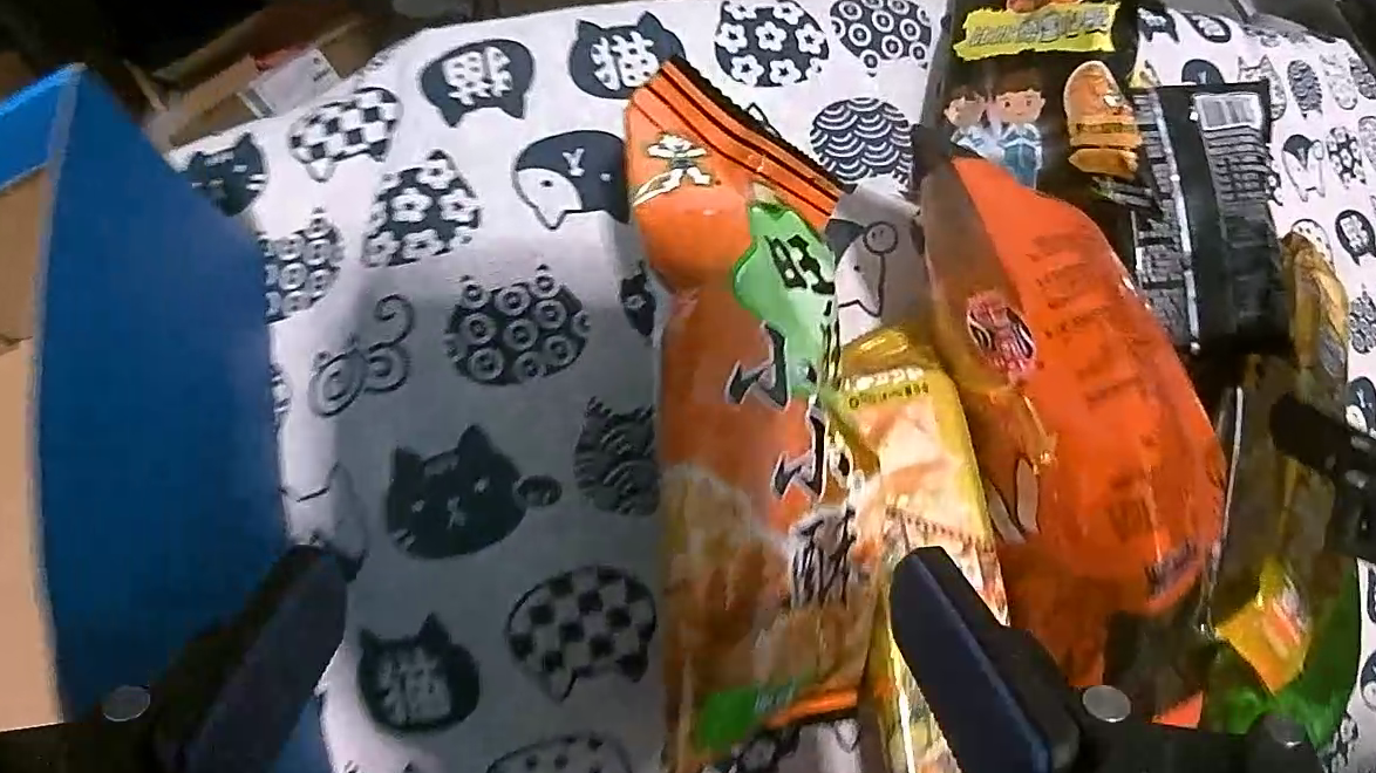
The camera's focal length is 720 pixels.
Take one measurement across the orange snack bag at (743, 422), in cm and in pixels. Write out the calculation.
Actual size ≈ 3.7 cm
Edge pixels: (658, 428), (832, 417)
Size in pixels = √((832 − 658)² + (428 − 417)²) = 174 px
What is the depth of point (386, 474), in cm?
19.2
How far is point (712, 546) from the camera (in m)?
0.138
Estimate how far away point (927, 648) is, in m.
0.091
